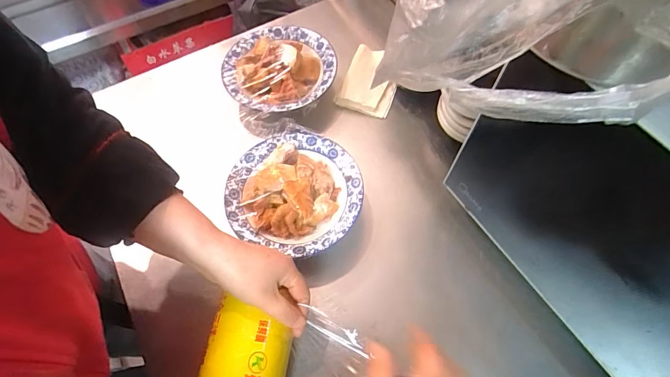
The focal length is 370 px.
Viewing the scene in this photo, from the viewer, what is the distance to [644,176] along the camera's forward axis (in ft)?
1.655

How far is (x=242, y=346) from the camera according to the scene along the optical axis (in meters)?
0.353

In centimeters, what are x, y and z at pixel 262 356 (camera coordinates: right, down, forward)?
(-6.9, 16.0, 35.4)

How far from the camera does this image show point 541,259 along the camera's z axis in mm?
633

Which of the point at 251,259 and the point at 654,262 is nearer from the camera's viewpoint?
the point at 251,259

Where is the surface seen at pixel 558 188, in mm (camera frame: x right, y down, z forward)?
(342, 0, 568)

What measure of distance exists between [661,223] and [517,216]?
18.3 centimetres

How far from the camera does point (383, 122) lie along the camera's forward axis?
1.853ft

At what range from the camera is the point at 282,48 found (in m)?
0.543

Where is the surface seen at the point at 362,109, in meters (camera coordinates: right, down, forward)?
(0.041, -0.120, 0.564)

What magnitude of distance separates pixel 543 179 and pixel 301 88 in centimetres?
39.3

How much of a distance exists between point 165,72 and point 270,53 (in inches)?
9.22

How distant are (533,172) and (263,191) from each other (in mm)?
409

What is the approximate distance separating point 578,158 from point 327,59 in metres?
0.390

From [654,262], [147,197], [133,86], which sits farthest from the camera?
[133,86]

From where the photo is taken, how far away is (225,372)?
1.127ft

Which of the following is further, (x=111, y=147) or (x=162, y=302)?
(x=162, y=302)

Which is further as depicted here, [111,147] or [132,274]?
[132,274]

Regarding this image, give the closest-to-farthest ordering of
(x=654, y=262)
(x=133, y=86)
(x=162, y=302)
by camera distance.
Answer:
(x=162, y=302)
(x=654, y=262)
(x=133, y=86)

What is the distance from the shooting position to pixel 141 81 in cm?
65.4

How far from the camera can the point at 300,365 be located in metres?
0.420

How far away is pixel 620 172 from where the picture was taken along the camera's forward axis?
515 mm

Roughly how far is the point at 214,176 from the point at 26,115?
0.487 metres
